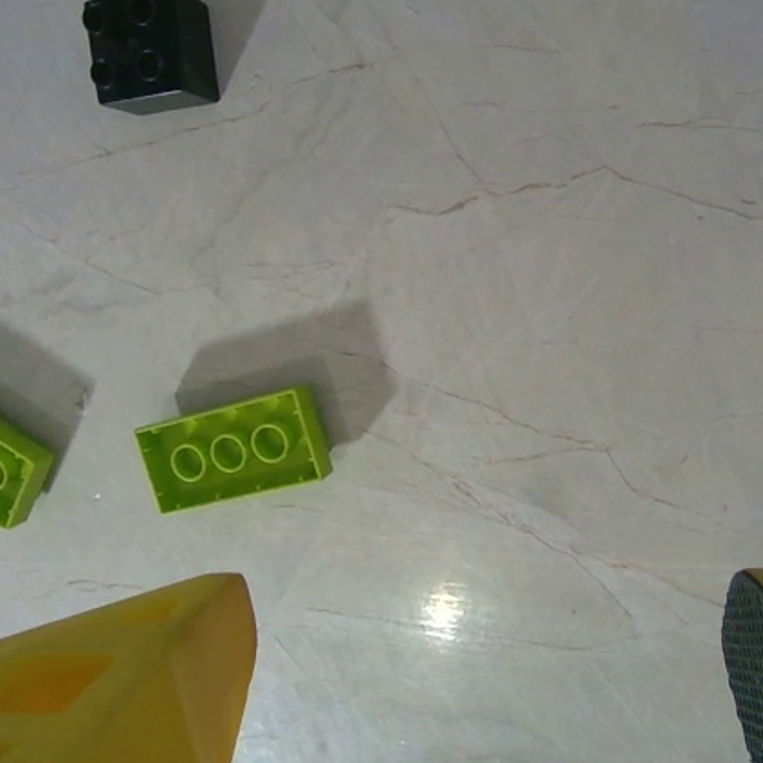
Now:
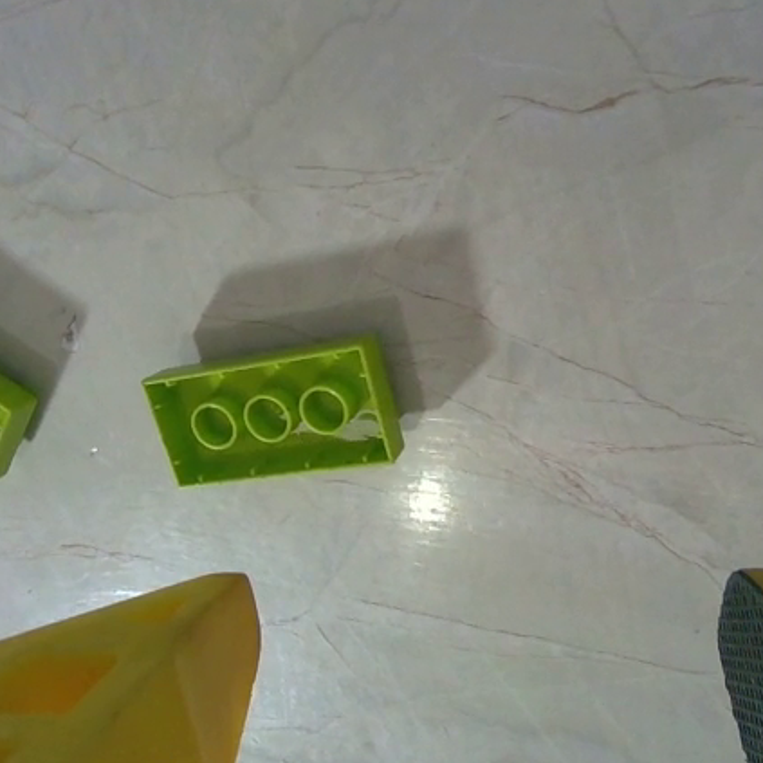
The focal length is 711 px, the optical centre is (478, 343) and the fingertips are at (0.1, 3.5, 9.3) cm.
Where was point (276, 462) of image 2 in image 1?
[235, 488]
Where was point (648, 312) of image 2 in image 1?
[503, 353]
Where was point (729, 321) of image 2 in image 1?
[562, 355]
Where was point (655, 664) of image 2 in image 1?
[545, 645]
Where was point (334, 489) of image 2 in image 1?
[283, 513]
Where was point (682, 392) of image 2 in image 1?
[536, 412]
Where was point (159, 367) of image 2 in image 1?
[148, 422]
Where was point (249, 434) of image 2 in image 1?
[215, 467]
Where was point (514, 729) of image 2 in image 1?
[440, 717]
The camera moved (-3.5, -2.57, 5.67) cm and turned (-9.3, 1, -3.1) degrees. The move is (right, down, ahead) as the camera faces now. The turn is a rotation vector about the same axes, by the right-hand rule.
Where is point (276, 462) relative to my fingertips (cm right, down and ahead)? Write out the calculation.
In image 1: (235, 488)
Lens distortion: small
Without the rotation = (235, 488) rotated by (9.3, -1, 3.1) degrees = (221, 358)
Parallax in y = 358 - 462 = -104 px
Pixels from centre = 358 - 343 = 15 px
Depth = (focal length * move down - pixels from centre * move ahead) / parallax = (711 * (-2.57) - 15 * 5.67) / (-104) = (-1827.27 - 85.05) / (-104) = -1912.32 / (-104) = 18.4 cm
Right of the camera = (x - centre x) * depth / focal length = (276 - 478) * 18.4 / 711 = -5.2 cm
Down from the camera = (y - centre y) * depth / focal length = (462 - 343) * 18.4 / 711 = 3.1 cm
Offset = (right, down, depth) - fingertips = (-5.2, 3.1, 18.4) - (0.1, 3.5, 9.3) = (-5.3, -0.4, 9.1) cm
If I closed now, would that point be between the fingertips? no
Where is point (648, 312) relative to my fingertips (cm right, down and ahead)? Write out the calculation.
In image 1: (503, 353)
Lens distortion: small
Without the rotation = (503, 353) rotated by (9.3, -1, 3.1) degrees = (493, 238)
Parallax in x = 493 - 648 = -155 px
Pixels from centre = 493 - 478 = 15 px
Depth = (focal length * move right - pixels from centre * move ahead) / parallax = (711 * (-3.5) - 15 * 5.67) / (-155) = (-2488.5 - 85.05) / (-155) = -2573.55 / (-155) = 16.6 cm
Right of the camera = (x - centre x) * depth / focal length = (648 - 478) * 16.6 / 711 = 4.0 cm
Down from the camera = (y - centre y) * depth / focal length = (312 - 343) * 16.6 / 711 = -0.7 cm
Offset = (right, down, depth) - fingertips = (4.0, -0.7, 16.6) - (0.1, 3.5, 9.3) = (3.9, -4.2, 7.3) cm
If I closed now, would that point be between the fingertips? no
